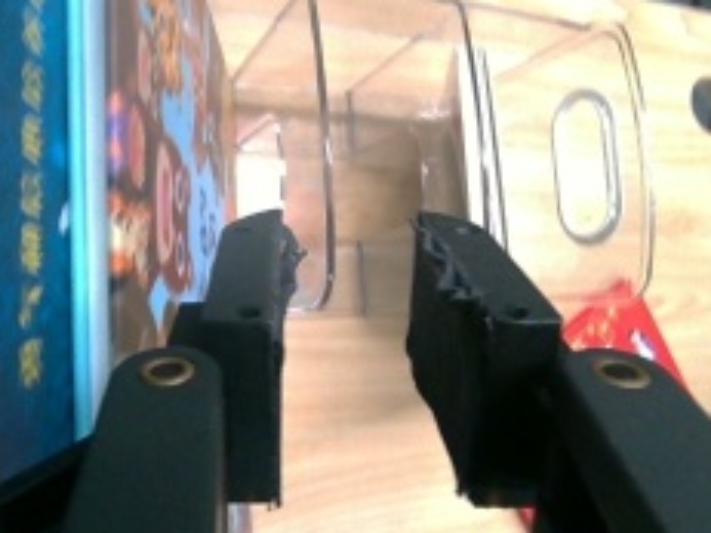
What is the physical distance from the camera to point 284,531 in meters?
0.385

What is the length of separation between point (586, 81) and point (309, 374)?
0.223 m

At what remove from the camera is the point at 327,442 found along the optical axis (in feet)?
1.325

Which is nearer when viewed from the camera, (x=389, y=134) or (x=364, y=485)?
(x=364, y=485)

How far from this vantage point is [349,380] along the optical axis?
0.415m

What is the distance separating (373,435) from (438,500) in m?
0.063

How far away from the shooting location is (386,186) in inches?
17.39

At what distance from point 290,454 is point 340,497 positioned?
0.137ft

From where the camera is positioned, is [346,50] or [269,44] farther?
[346,50]

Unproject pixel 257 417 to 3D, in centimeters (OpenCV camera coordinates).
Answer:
(-1.2, 1.8, 8.1)

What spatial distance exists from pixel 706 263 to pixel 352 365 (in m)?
0.334

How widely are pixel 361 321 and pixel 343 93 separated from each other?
146 millimetres

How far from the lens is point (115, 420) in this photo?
0.063m

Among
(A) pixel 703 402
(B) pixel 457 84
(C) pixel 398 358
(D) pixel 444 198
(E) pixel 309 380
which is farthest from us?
(A) pixel 703 402

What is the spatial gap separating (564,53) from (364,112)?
126 millimetres

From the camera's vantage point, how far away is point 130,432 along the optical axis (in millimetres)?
61

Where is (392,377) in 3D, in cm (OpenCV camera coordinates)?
(2.2, 7.0, 42.8)

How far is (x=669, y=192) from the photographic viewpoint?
56.5 centimetres

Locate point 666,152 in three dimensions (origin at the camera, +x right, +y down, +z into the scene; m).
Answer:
(0.250, -0.093, 0.569)

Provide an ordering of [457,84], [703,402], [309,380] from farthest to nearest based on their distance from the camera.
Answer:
1. [703,402]
2. [309,380]
3. [457,84]

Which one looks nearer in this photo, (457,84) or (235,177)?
(457,84)

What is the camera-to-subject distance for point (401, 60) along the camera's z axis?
384mm

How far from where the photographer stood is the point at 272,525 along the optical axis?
1.254ft
